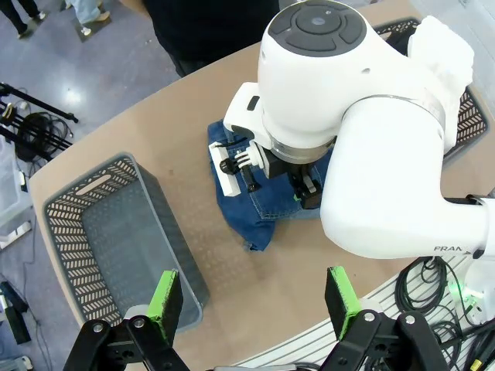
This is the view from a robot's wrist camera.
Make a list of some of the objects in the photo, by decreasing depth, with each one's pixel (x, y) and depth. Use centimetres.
- clear plastic bin: [14, 200]; 143.5 cm
- black tripod: [25, 123]; 99.4 cm
- gray plastic basket: [114, 232]; 53.7 cm
- blue denim jeans: [254, 216]; 47.5 cm
- black plastic basket: [472, 124]; 46.4 cm

